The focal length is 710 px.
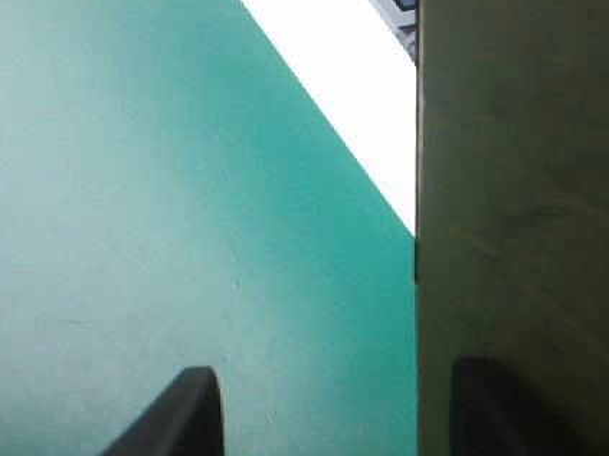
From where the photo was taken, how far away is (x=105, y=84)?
0.594 metres

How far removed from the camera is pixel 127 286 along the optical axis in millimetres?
491

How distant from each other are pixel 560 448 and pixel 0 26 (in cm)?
55.6

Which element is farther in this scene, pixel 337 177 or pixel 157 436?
pixel 337 177

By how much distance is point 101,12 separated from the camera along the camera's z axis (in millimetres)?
645

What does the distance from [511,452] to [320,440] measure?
1.545ft

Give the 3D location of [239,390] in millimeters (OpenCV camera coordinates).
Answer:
(-46, 116, 510)

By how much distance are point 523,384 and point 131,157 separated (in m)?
0.496

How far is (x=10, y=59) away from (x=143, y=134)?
4.36 inches

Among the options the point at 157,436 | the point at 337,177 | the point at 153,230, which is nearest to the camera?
the point at 157,436

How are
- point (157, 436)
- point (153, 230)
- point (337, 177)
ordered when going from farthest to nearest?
point (337, 177)
point (153, 230)
point (157, 436)

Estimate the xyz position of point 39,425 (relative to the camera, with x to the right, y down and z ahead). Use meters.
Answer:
(-0.143, 0.107, 0.393)

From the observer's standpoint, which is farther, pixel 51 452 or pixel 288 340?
pixel 288 340

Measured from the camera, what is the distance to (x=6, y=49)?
53.7 cm

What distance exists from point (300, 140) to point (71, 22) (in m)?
0.262

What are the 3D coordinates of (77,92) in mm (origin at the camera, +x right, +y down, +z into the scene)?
(-177, -106, 565)

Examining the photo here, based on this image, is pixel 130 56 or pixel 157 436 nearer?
pixel 157 436

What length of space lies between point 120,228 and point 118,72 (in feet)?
0.550

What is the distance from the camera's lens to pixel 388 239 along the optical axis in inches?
31.00

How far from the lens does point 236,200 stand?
2.071ft

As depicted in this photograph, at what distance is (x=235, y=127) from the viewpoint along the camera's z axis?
695 mm

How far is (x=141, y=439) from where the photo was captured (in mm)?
94

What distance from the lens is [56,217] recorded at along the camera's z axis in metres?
0.481
